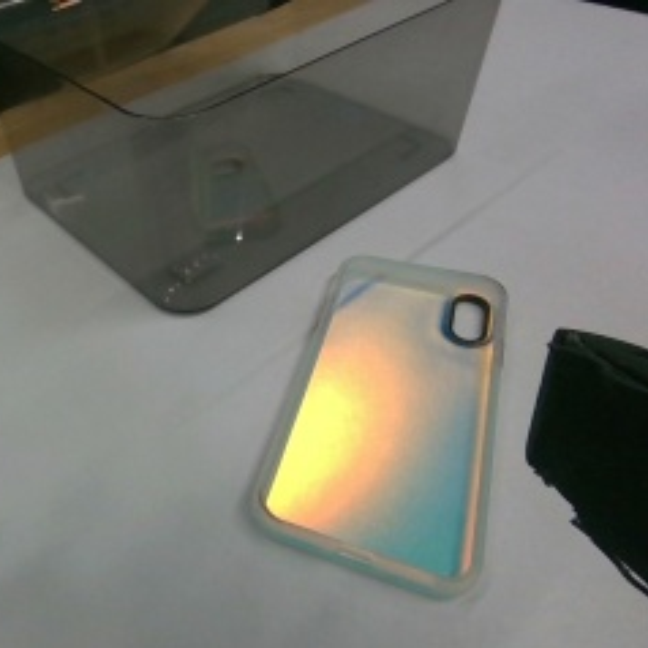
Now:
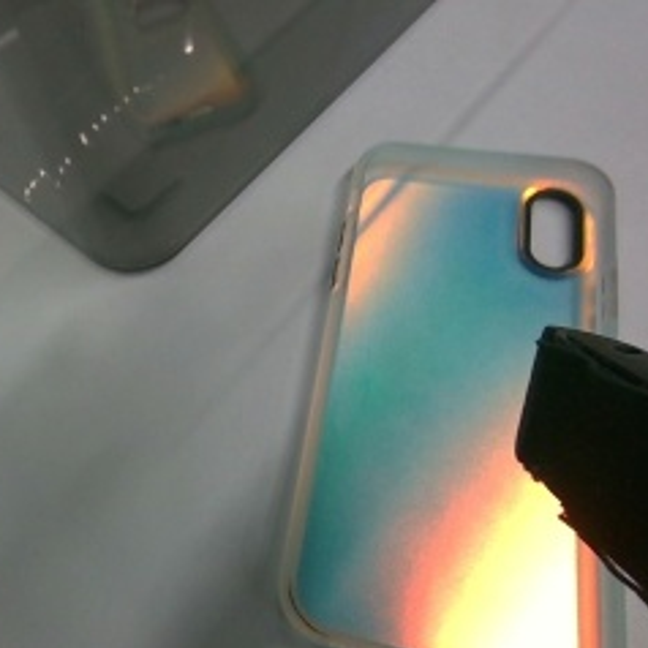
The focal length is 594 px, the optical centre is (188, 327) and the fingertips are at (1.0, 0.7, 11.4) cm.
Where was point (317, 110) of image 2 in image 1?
[318, 235]
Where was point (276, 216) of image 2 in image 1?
[283, 293]
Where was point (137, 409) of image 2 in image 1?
[169, 394]
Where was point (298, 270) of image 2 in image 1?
[293, 325]
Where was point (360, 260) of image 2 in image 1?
[336, 323]
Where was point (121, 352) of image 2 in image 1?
[164, 360]
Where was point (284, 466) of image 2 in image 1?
[268, 436]
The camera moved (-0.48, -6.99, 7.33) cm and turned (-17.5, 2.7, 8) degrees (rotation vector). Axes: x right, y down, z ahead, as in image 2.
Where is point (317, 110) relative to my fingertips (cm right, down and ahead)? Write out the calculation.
Same point in image 1: (318, 235)
Lens distortion: small
Without the rotation = (318, 235) rotated by (17.5, -2.7, -8) degrees = (272, 18)
Disparity in y = 18 - 110 = -92 px
Pixels from centre = 18 - 327 = -309 px
Depth = (focal length * move down - pixels from centre * move ahead) / disparity = (594 * (-6.99) - (-309) * 7.33) / (-92) = (-4152.06 - (-2264.97)) / (-92) = -1887.09 / (-92) = 20.5 cm
Right of the camera = (x - centre x) * depth / focal length = (317 - 188) * 20.5 / 594 = 4.5 cm
Down from the camera = (y - centre y) * depth / focal length = (110 - 327) * 20.5 / 594 = -7.5 cm
From the fingertips = (right, down, depth) - fingertips = (4.5, -7.5, 20.5) - (1.0, 0.7, 11.4) = (3.5, -8.2, 9.1) cm
Between the fingers? no
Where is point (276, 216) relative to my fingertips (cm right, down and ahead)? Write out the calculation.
Same point in image 1: (283, 293)
Lens distortion: small
Without the rotation = (283, 293) rotated by (17.5, -2.7, -8) degrees = (241, 91)
Disparity in y = 91 - 216 = -125 px
Pixels from centre = 91 - 327 = -236 px
Depth = (focal length * move down - pixels from centre * move ahead) / disparity = (594 * (-6.99) - (-236) * 7.33) / (-125) = (-4152.06 - (-1729.88)) / (-125) = -2422.18 / (-125) = 19.4 cm
Right of the camera = (x - centre x) * depth / focal length = (276 - 188) * 19.4 / 594 = 2.9 cm
Down from the camera = (y - centre y) * depth / focal length = (216 - 327) * 19.4 / 594 = -3.6 cm
From the fingertips = (right, down, depth) - fingertips = (2.9, -3.6, 19.4) - (1.0, 0.7, 11.4) = (1.9, -4.3, 8.0) cm
Between the fingers? no
